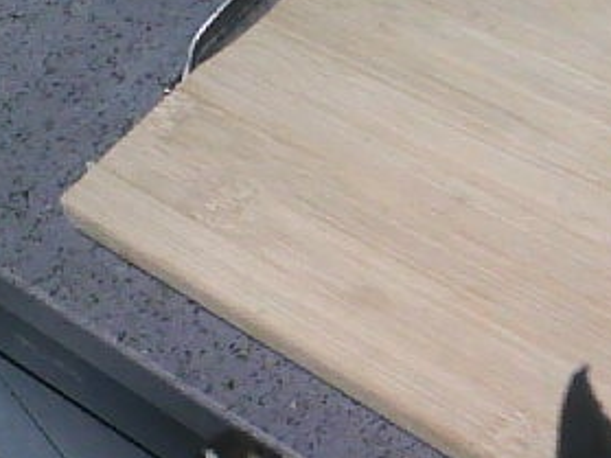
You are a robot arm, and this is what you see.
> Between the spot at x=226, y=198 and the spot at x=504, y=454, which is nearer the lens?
spot at x=504, y=454
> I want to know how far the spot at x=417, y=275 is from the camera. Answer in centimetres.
36.3
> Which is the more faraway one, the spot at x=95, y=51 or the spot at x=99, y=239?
spot at x=95, y=51
